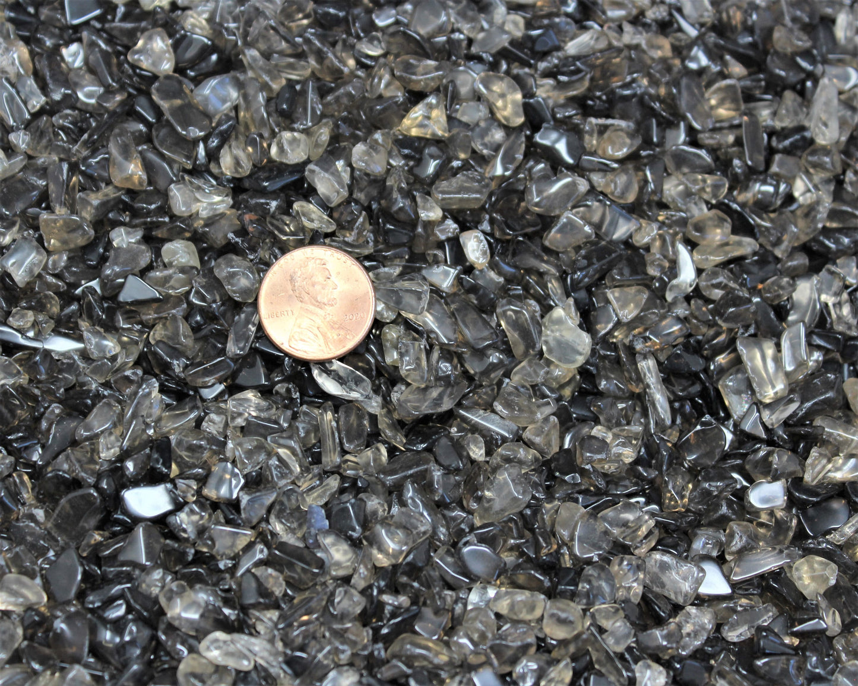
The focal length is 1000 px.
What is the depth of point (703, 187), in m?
0.178
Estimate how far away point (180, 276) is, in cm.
16.3
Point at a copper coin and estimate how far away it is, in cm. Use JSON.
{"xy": [316, 302], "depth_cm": 16.1}
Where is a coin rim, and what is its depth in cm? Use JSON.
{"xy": [338, 352], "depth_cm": 16.0}
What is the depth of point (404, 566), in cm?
15.0
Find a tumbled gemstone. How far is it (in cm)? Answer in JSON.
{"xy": [501, 97], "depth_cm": 17.6}
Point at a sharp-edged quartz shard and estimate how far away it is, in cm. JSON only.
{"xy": [655, 392], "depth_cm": 16.4}
